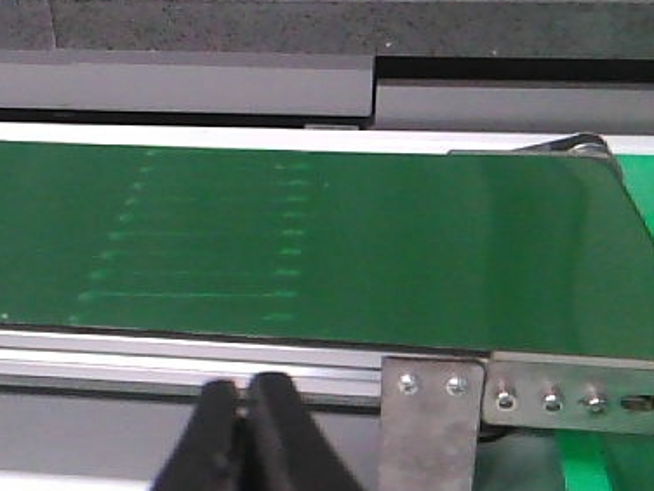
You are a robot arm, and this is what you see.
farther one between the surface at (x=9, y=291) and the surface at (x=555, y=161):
the surface at (x=555, y=161)
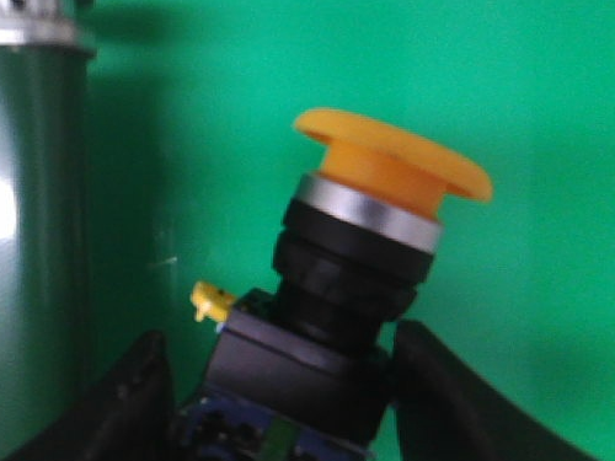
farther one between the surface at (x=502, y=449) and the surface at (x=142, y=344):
the surface at (x=142, y=344)
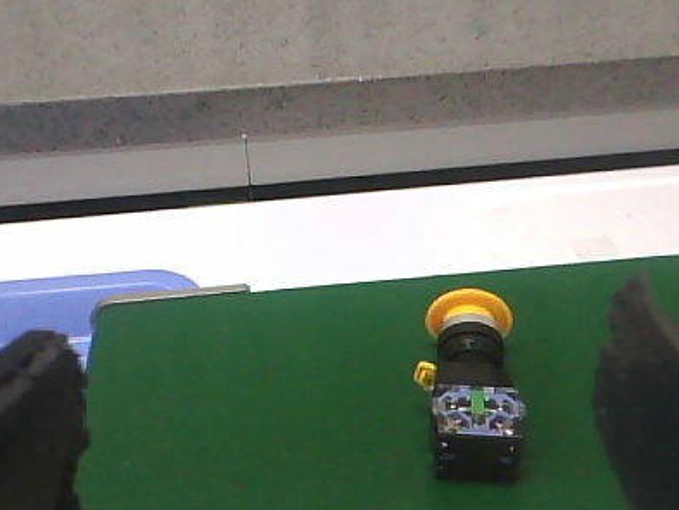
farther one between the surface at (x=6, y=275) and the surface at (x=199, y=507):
the surface at (x=6, y=275)
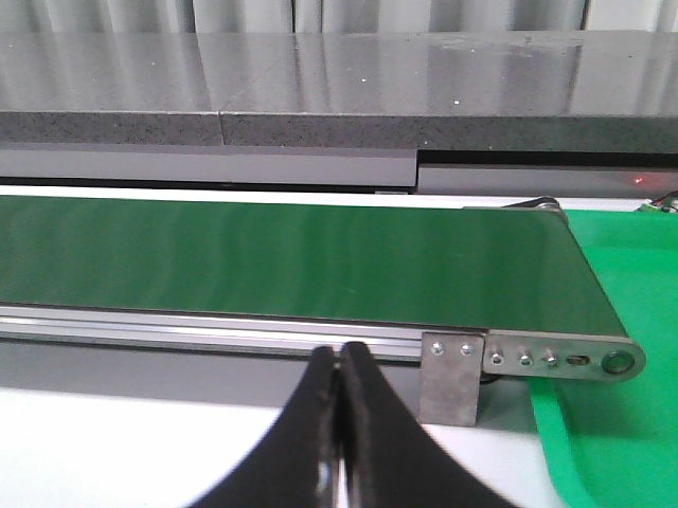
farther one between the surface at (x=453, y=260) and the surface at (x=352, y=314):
the surface at (x=453, y=260)
